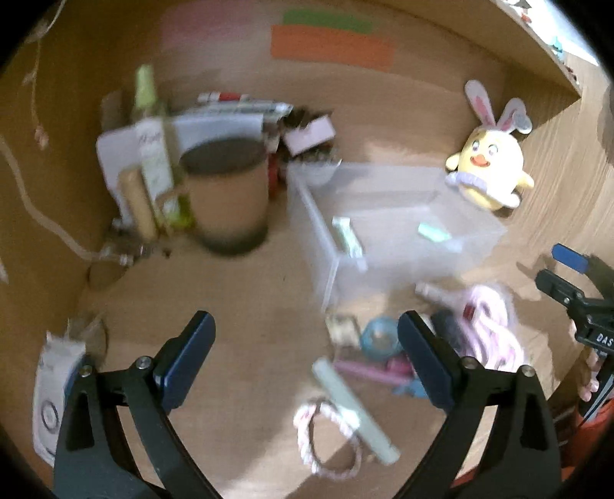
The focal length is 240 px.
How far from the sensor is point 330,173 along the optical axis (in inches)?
11.55

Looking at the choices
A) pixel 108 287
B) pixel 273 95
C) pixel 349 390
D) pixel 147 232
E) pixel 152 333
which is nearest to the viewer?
pixel 349 390

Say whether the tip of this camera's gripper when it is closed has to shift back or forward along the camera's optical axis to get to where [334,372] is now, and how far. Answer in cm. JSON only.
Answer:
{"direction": "forward", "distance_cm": 3.6}

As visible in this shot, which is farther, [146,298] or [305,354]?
[146,298]

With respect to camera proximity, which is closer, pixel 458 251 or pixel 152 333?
pixel 152 333

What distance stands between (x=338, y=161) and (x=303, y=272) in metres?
0.194

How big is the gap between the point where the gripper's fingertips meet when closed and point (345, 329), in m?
0.085

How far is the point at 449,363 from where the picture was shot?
0.212 ft

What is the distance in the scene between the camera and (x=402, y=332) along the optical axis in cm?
10.2

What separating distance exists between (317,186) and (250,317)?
0.605ft

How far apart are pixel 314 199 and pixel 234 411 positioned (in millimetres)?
267

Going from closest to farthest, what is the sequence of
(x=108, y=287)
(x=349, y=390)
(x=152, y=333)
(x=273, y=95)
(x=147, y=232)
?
(x=349, y=390) < (x=152, y=333) < (x=108, y=287) < (x=147, y=232) < (x=273, y=95)

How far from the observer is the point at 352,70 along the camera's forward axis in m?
0.307

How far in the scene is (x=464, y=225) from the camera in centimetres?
30.3

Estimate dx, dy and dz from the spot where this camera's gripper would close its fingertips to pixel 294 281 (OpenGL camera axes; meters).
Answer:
(-0.013, 0.001, -0.117)

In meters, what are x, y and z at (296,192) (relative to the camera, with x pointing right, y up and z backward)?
(-0.012, 0.062, -0.255)

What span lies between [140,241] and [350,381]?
29.8 centimetres

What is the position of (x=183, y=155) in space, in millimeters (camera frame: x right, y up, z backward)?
(-125, 95, -201)

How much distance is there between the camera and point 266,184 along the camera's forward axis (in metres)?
0.246

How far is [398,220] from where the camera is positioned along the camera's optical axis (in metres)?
0.342

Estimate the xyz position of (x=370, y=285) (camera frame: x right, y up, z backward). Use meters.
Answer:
(0.059, -0.033, -0.212)

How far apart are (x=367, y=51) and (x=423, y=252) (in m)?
0.344

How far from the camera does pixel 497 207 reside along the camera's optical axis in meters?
0.354

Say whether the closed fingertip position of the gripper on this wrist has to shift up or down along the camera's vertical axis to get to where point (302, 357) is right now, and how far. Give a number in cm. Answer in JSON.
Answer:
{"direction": "down", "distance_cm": 5.8}

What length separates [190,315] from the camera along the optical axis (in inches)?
8.04

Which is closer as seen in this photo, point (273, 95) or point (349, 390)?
point (349, 390)

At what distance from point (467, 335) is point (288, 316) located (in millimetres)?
176
